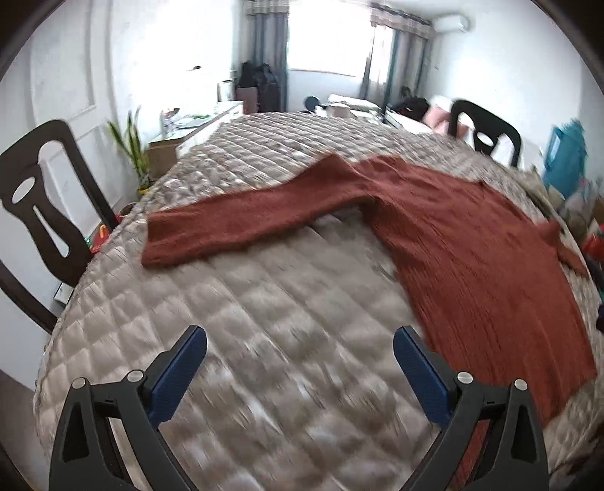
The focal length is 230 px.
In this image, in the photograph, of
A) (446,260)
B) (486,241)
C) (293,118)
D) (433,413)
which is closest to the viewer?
(433,413)

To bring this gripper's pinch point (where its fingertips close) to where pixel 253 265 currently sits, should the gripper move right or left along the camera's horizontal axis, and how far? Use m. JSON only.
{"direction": "left", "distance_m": 0.035}

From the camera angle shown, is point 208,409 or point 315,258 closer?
point 208,409

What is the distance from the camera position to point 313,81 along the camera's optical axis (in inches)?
129.55

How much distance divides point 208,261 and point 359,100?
4242 mm

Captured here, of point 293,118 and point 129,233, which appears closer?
point 129,233

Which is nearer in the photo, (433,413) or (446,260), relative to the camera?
(433,413)

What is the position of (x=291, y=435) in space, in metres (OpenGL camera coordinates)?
(-0.004, -0.091, -0.096)

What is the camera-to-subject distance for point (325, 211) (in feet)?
0.668

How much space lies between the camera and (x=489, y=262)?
189 millimetres

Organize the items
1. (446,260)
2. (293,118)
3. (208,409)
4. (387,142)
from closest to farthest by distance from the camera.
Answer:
(208,409) < (446,260) < (387,142) < (293,118)

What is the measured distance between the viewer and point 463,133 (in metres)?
1.943

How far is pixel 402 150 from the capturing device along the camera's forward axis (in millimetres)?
417

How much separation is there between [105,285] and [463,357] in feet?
0.933

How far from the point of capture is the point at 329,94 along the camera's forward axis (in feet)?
11.299

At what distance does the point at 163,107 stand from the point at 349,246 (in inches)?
85.53

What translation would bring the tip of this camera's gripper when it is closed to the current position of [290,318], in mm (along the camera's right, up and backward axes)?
(-5, -4, -21)

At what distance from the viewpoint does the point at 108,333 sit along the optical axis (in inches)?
4.75

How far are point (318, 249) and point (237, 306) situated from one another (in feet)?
0.276

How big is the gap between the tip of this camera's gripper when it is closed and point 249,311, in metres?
0.039

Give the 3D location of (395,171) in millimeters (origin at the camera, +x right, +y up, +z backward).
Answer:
(138, 126, -296)

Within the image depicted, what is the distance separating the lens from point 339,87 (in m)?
3.349

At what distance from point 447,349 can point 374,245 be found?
0.113 metres

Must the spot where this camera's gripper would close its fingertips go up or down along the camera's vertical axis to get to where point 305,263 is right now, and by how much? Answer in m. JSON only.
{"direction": "up", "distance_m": 0.031}

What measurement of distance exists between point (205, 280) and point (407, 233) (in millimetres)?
183

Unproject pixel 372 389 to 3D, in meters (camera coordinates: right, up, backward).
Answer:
(0.044, -0.076, -0.116)

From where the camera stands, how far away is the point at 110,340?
0.117 metres
